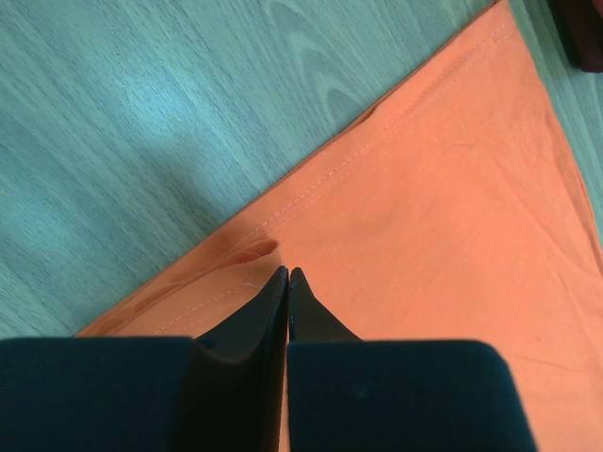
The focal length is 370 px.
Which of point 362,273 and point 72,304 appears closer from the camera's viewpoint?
point 72,304

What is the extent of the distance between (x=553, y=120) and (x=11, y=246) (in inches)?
11.65

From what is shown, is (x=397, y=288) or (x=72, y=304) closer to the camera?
(x=72, y=304)

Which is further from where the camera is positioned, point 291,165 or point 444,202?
point 444,202

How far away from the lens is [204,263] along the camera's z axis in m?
0.170

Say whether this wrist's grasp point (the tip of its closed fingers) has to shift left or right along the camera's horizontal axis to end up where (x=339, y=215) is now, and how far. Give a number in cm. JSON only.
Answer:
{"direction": "right", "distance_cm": 2.5}

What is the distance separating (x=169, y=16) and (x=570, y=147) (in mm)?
251

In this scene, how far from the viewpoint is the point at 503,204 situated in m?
0.228

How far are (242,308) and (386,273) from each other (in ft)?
0.404

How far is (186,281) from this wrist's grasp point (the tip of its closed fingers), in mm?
51

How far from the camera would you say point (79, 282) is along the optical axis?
0.505ft

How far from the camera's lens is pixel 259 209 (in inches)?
6.86

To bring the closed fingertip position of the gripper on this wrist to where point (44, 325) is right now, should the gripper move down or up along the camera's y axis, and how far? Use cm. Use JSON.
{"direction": "down", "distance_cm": 2.1}

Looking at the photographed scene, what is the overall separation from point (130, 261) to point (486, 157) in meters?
0.200

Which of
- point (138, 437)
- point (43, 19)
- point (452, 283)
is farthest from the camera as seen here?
point (452, 283)

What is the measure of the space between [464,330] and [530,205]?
9.1 centimetres

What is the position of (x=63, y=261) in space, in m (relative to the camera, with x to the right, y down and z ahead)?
(-0.099, 0.013, 0.150)

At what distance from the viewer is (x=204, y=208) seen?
0.167m

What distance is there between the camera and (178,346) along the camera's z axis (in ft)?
0.112

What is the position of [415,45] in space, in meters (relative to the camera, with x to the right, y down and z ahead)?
(0.058, -0.096, 0.190)

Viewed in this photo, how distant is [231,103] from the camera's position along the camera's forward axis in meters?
0.163

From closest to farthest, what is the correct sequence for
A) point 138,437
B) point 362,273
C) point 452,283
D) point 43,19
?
point 138,437, point 43,19, point 362,273, point 452,283

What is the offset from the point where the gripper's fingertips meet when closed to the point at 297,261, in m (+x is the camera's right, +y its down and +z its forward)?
(0.003, -0.003, 0.036)

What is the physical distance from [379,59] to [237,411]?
0.178m

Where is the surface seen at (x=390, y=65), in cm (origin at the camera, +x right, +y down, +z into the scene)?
(4.4, -8.4, 18.7)

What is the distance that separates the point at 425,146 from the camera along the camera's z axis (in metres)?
0.201

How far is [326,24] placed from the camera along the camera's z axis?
0.172 metres
